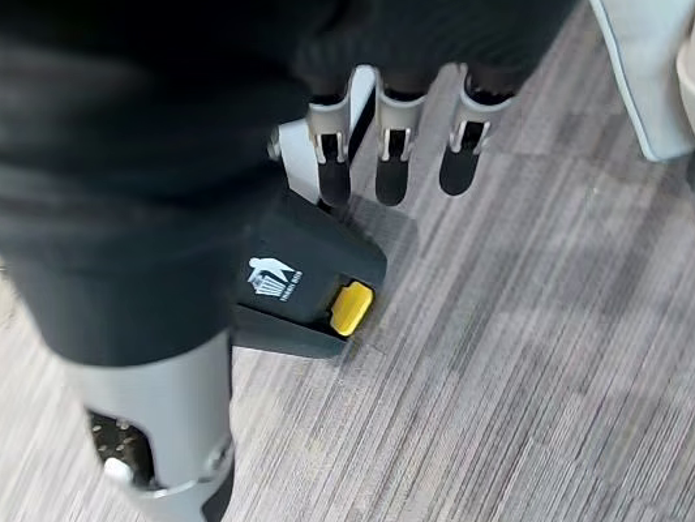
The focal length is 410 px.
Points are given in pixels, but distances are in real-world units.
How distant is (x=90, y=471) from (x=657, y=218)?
1605 mm

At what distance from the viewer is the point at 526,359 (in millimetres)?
648

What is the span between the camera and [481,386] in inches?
26.35

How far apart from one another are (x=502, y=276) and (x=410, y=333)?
189 mm

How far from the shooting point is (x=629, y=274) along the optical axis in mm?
616

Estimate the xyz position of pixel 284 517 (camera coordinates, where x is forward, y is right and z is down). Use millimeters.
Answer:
(786, -123, 505)

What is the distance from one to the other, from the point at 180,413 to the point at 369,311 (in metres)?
0.797

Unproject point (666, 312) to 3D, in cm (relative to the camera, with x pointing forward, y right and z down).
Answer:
(57.6, 41.8, 6.9)

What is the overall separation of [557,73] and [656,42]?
50.4 cm

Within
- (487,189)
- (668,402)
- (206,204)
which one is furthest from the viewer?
(487,189)

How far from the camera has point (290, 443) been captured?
0.841 m

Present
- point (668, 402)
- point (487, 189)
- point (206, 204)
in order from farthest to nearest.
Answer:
point (487, 189)
point (668, 402)
point (206, 204)

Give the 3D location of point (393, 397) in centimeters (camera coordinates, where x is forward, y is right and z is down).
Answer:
(74.7, 8.3, 24.8)

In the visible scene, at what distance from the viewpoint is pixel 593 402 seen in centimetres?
58.2

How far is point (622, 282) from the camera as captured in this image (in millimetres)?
617

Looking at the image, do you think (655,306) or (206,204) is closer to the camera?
(206,204)

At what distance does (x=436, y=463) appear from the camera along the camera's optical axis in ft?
2.179

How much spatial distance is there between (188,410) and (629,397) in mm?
656

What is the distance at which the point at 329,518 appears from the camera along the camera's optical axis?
28.86 inches

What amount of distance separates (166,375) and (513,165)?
81.8 centimetres

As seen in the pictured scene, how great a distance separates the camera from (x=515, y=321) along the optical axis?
67.8cm

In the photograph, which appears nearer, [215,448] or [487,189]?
[215,448]

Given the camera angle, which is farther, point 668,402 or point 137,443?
point 668,402
